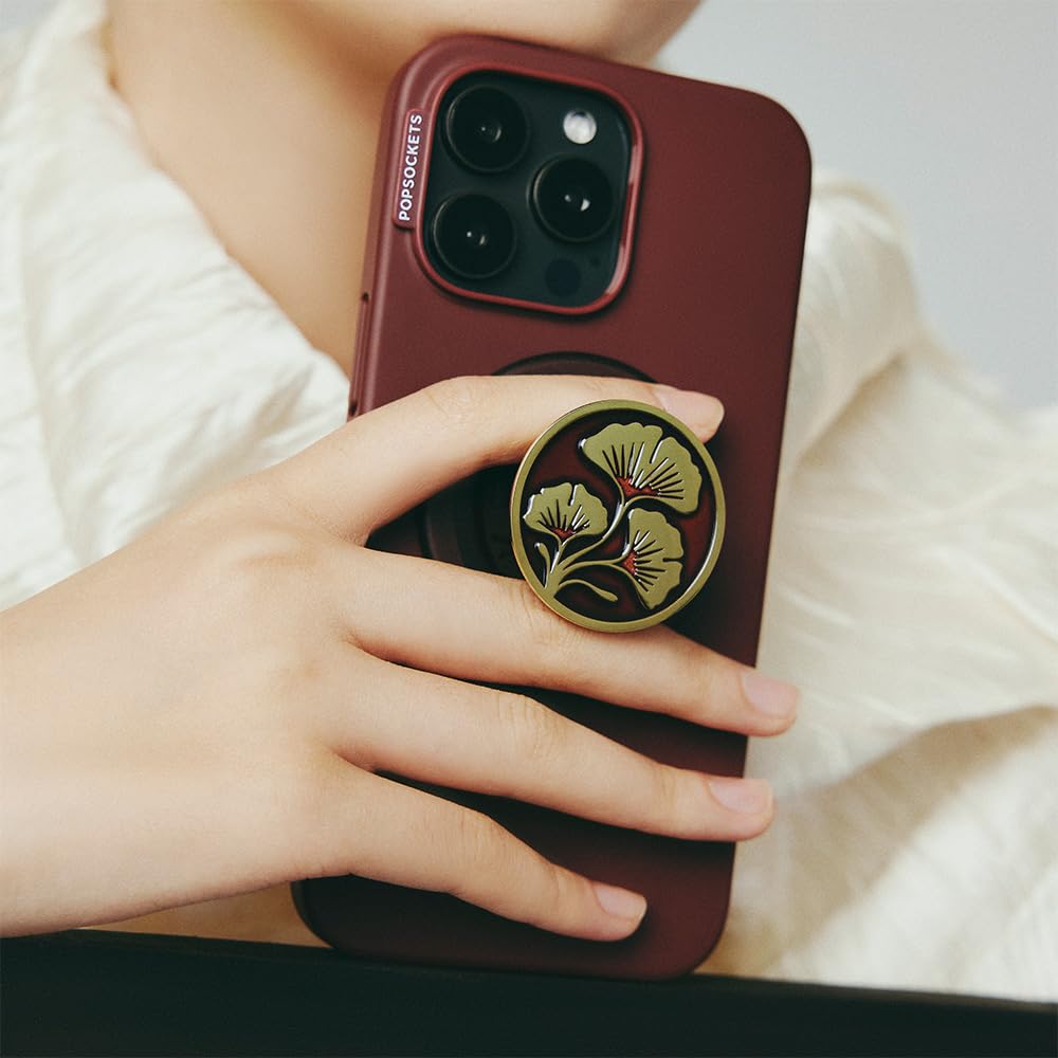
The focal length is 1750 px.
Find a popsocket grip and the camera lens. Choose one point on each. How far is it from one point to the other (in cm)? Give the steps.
Popsocket grip: at (617, 515), depth ≈ 29.2 cm
Camera lens: at (473, 236), depth ≈ 30.6 cm
Gap across the image ≈ 5.5 cm
Depth gap = 30.6 - 29.2 = 1.4 cm
Straight-line distance = √(gap across the image² + depth gap²) = √(5.5² + 1.4²) = 5.7 cm
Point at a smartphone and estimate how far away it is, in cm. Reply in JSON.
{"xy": [581, 290], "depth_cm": 31.2}
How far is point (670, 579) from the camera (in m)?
0.294
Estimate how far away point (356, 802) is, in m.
0.275
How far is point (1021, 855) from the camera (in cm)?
36.7
